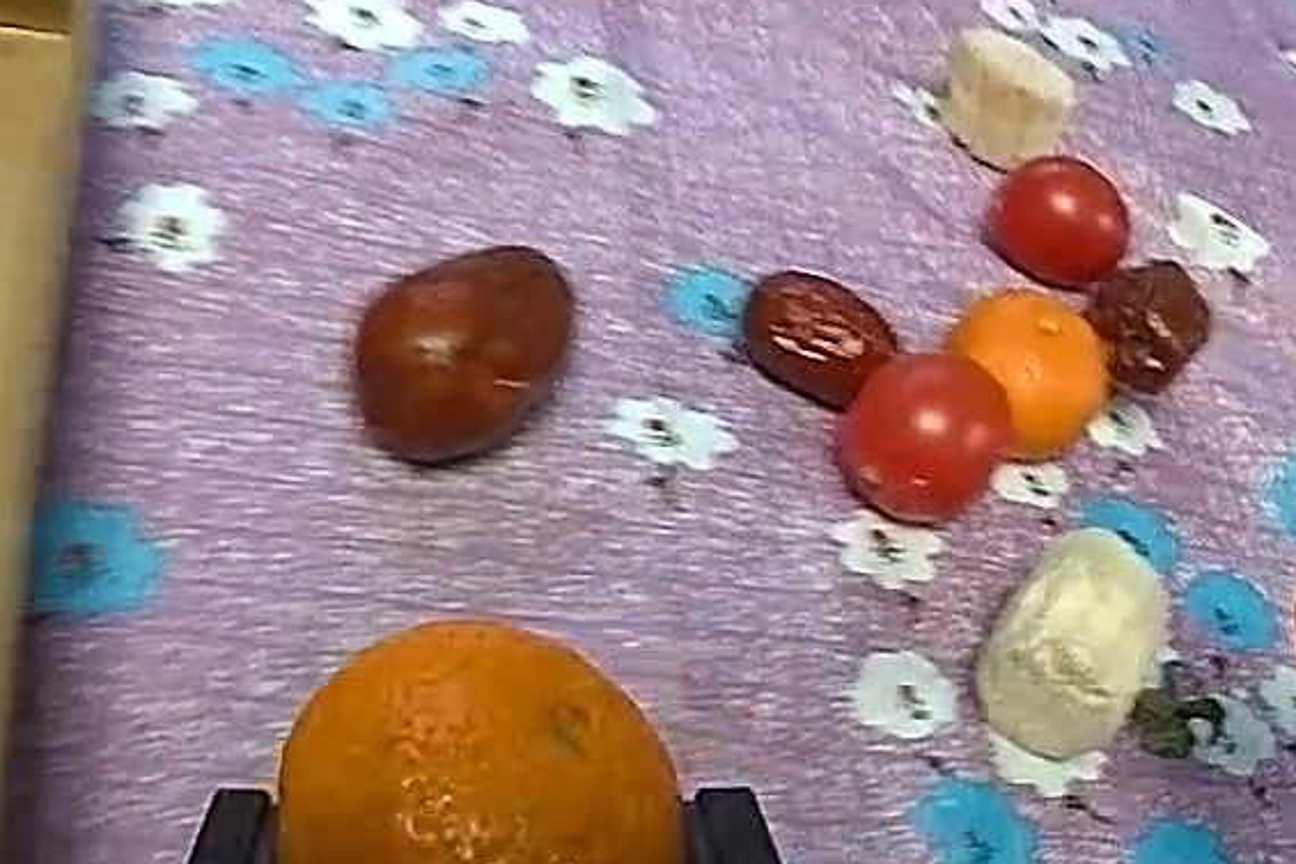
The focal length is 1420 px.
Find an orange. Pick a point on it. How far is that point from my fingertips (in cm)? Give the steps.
Where the fingertips would meet: pixel (475, 833), depth ~ 13.1 cm
Orange: pixel (482, 833), depth ~ 10.3 cm
Forward = object depth - fingertip depth = 10.3 - 13.1 = -2.8 cm
Right of the fingertips ~ 0.1 cm
Down from the fingertips ~ -0.7 cm
Distance = sqrt(forward**2 + right**2 + down**2) = sqrt((-2.8)**2 + 0.1**2 + (-0.7)**2) = 2.9 cm
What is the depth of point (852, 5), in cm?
35.3
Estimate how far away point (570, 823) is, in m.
0.106
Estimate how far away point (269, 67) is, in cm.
29.1
